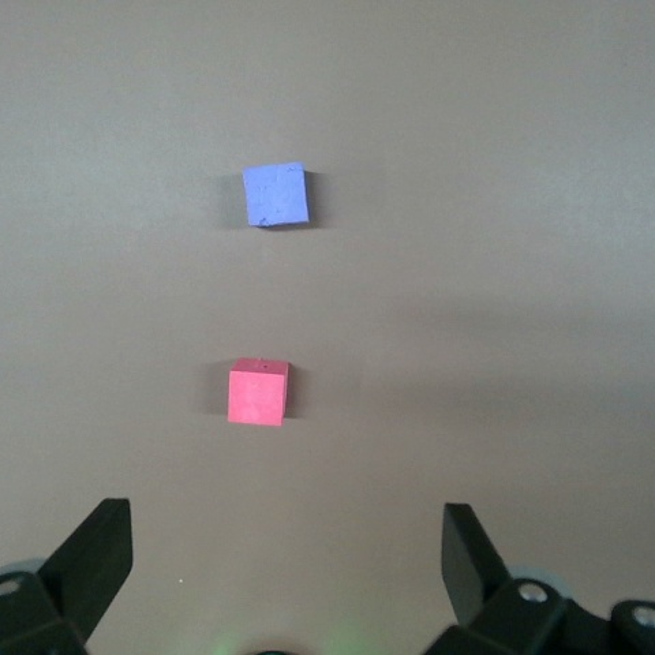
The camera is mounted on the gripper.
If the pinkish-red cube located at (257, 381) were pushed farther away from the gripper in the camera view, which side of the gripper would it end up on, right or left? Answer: left
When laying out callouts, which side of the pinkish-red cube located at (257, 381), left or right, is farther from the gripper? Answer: left
